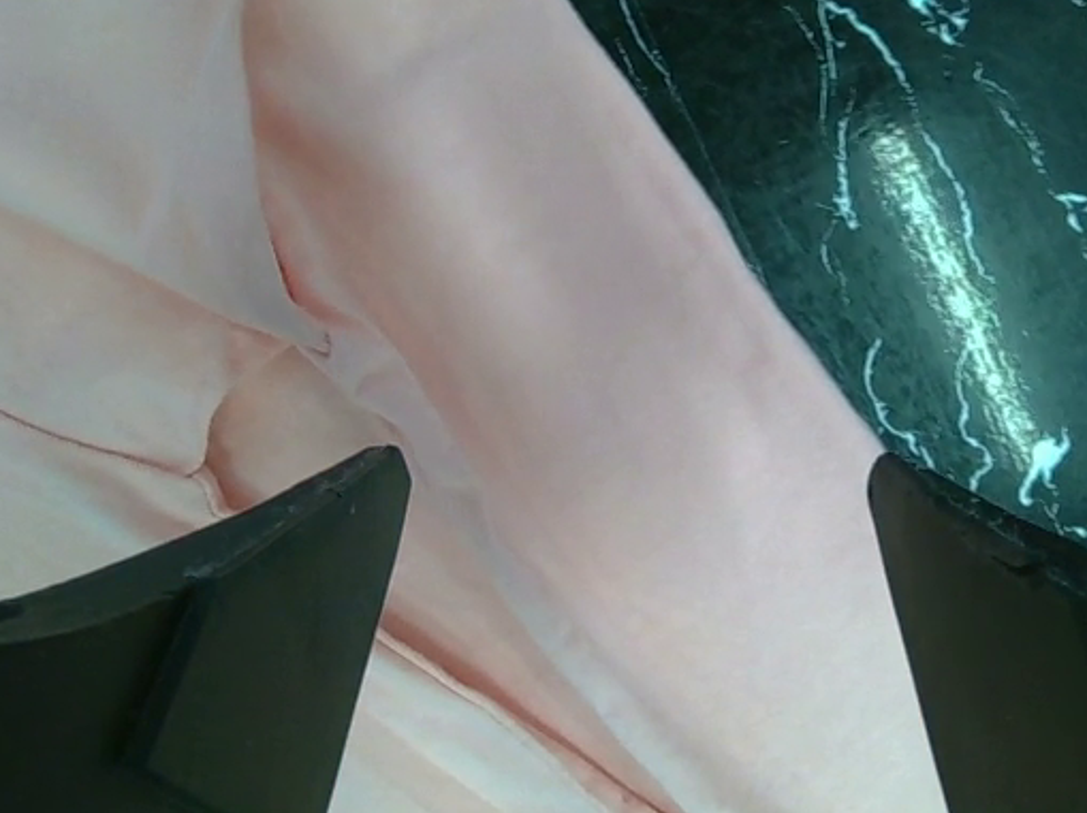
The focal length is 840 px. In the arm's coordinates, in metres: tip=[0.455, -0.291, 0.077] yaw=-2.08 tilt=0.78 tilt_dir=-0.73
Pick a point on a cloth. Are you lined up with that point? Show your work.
Cloth: pixel (319, 188)
Spot straight below the gripper: (593, 425)
Gap right in the picture ≈ -0.059 m
Gap up in the picture ≈ 0.053 m
Picture right, in the arm's axes = (cos(yaw), sin(yaw)) = (cos(-2.08), sin(-2.08)) = (-0.487, -0.873)
Picture up, in the arm's axes = (-sin(yaw), cos(yaw)) = (0.873, -0.487)
Move = gap right × picture right + gap up × picture up = -0.059 × (-0.487, -0.873) + 0.053 × (0.873, -0.487) = (0.075, 0.026) m
New position = tip + move = (0.455, -0.291) + (0.075, 0.026) = (0.530, -0.265) m
Length of the move = √(0.075² + 0.026²) = 0.079 m
Lined up (within 0.02 m)? 0.079 ≥ 0.02, so no
